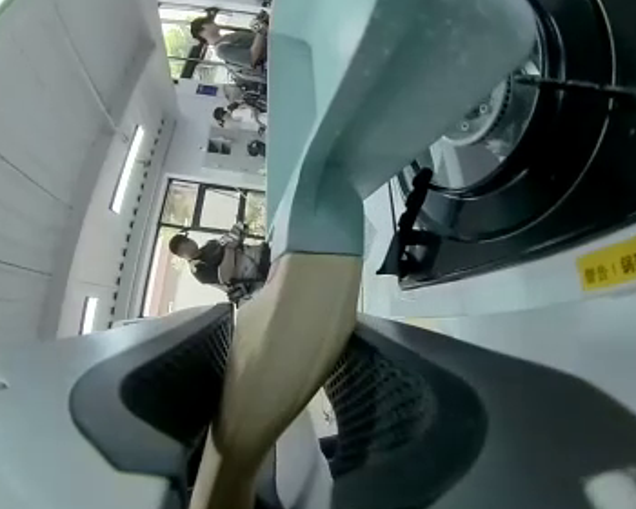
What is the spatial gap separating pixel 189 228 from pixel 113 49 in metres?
3.28

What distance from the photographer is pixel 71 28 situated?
4.321 ft

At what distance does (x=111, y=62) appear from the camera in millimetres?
2149

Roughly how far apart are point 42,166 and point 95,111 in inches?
39.53

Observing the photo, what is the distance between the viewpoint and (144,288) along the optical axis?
14.409 ft

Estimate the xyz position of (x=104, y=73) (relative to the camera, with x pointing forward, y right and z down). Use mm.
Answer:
(2100, -2413, -1918)

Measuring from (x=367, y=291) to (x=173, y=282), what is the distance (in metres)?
4.99

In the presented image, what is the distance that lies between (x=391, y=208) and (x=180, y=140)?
5.05m

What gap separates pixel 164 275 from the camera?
181.26 inches

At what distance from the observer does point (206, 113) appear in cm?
438.4

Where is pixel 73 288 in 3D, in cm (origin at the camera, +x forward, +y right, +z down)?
(237.2, -256.8, 51.1)

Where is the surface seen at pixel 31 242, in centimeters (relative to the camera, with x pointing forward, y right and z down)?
(172.5, -248.5, 6.1)

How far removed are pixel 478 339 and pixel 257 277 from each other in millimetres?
2307

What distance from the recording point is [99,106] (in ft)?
7.30

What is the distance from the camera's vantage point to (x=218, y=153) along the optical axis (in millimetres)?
4491

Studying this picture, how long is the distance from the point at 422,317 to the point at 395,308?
0.06 meters

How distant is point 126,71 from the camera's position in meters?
2.53

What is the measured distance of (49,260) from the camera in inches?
80.40
